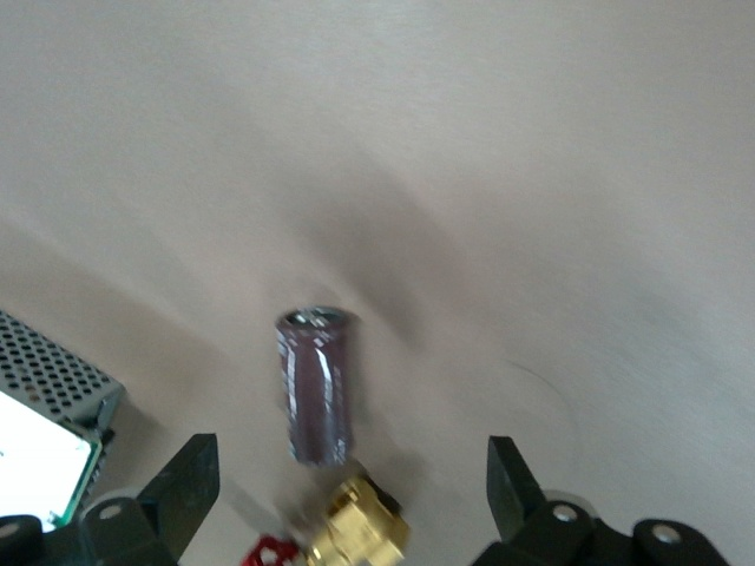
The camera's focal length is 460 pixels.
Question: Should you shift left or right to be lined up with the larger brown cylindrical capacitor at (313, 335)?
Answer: left

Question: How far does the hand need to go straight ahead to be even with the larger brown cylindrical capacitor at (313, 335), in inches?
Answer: 0.7

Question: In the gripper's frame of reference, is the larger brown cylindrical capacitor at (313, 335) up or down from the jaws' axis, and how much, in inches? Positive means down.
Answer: -1.7

